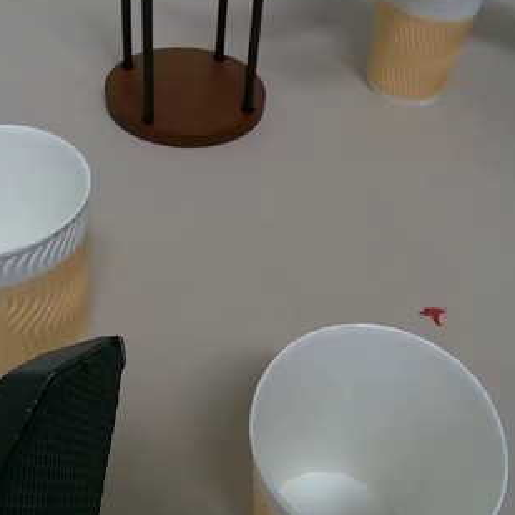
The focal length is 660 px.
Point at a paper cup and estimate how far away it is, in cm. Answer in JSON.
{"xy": [377, 437], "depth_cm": 23.4}
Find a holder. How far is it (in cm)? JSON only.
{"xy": [191, 97], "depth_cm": 40.4}
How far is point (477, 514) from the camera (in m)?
0.178
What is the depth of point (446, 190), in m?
0.383
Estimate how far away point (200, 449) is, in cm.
26.0
